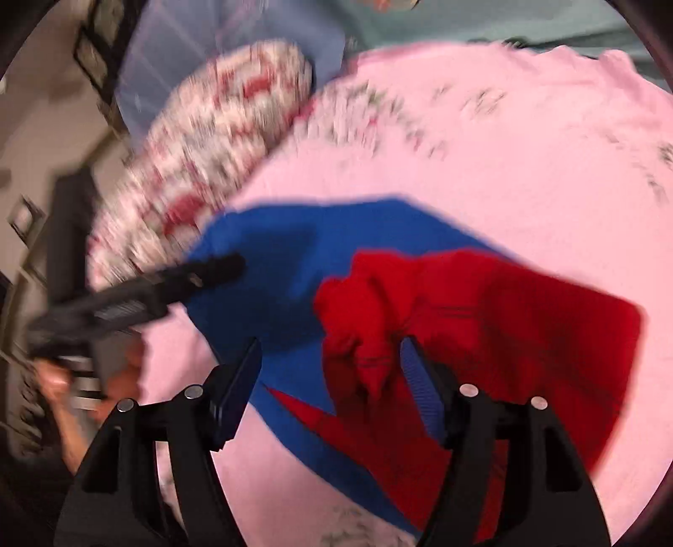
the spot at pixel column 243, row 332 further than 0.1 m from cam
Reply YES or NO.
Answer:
YES.
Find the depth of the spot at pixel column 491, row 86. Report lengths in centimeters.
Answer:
Roughly 22.5 cm from the viewpoint.
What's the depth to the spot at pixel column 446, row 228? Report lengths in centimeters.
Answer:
Maybe 16.9 cm.
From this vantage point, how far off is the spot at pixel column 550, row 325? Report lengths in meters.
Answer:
Roughly 0.108 m from the viewpoint.
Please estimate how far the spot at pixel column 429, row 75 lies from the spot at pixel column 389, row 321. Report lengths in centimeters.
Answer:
I'd say 38.4 cm.
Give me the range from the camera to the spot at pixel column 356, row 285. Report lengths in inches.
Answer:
Its depth is about 6.4 in.
